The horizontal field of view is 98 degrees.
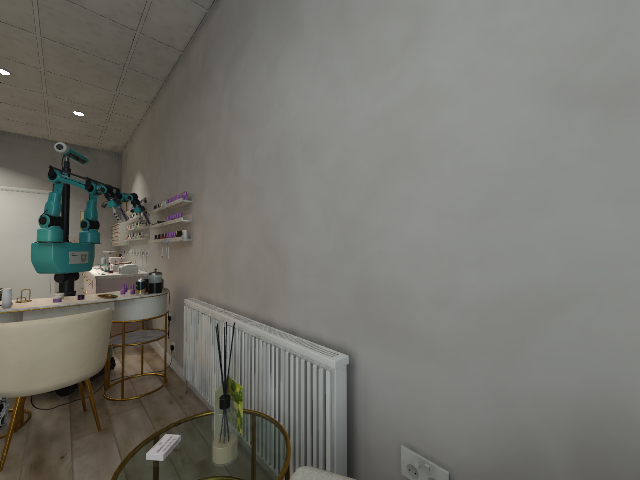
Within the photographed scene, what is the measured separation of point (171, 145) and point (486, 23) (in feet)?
9.350

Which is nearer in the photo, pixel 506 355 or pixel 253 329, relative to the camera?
pixel 506 355

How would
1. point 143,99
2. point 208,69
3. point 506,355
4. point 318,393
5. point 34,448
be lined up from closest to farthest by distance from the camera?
1. point 506,355
2. point 318,393
3. point 34,448
4. point 208,69
5. point 143,99

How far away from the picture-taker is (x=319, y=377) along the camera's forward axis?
0.984 metres

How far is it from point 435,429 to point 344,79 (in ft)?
3.966

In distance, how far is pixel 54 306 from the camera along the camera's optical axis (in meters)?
1.751

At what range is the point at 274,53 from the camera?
143.2 cm

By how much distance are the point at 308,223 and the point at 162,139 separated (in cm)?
269.3

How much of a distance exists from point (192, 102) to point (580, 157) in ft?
8.513

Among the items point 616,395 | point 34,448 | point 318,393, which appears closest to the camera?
point 616,395

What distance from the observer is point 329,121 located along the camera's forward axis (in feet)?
3.687

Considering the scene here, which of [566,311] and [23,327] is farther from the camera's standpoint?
[23,327]

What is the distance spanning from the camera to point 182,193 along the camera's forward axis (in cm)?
231.2

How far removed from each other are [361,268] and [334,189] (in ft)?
1.088

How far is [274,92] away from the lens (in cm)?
142.5

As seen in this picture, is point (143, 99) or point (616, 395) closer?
point (616, 395)

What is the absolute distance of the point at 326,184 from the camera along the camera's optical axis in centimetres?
112.9

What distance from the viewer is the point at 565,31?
1.956 feet

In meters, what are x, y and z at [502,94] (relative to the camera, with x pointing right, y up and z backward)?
(0.447, 0.356, -0.680)

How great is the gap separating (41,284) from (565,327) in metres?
6.249

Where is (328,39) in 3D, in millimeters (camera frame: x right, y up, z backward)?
(35, 821, -1137)

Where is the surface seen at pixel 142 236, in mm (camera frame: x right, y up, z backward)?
(-2153, 42, -3368)

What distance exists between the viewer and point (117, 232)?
441.5cm
